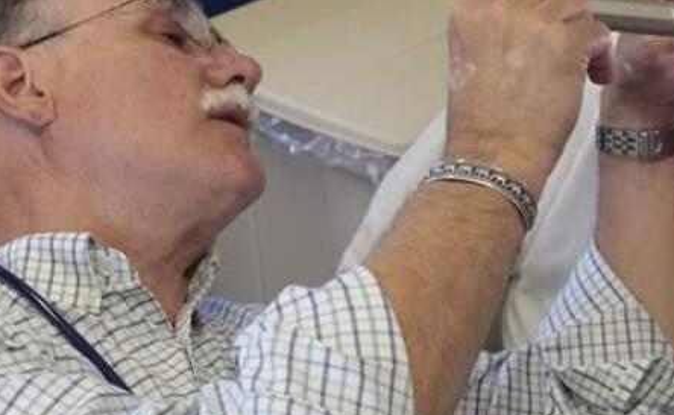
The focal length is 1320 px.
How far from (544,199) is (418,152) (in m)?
0.16

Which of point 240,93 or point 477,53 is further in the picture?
point 240,93

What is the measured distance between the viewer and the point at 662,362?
1.23 m

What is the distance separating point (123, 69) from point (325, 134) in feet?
1.91

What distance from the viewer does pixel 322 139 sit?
182cm

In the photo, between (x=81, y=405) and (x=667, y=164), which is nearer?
(x=81, y=405)

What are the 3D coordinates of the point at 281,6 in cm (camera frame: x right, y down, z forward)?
(-9, -33, 219)

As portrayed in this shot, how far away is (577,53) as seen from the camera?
3.51 ft

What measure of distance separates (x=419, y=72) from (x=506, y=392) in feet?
2.33

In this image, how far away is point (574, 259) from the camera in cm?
143

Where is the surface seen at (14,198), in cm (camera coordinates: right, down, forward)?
(-30, -1, 127)

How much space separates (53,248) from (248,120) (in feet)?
0.88

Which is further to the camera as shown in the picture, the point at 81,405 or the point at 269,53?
the point at 269,53

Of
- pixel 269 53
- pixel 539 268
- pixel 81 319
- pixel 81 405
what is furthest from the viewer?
pixel 269 53

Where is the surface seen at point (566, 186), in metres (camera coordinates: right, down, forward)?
(0.25, -0.02, 1.42)

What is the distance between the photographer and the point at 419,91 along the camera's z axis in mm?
1861

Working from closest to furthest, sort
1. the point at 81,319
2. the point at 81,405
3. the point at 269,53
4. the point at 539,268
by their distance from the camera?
the point at 81,405 → the point at 81,319 → the point at 539,268 → the point at 269,53

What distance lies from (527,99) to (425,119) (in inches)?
28.3

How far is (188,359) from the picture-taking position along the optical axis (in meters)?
1.20

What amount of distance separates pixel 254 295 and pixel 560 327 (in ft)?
2.91

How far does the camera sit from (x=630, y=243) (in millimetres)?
1283

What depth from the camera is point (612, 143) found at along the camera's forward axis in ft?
4.27

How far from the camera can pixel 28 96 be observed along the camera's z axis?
4.11ft
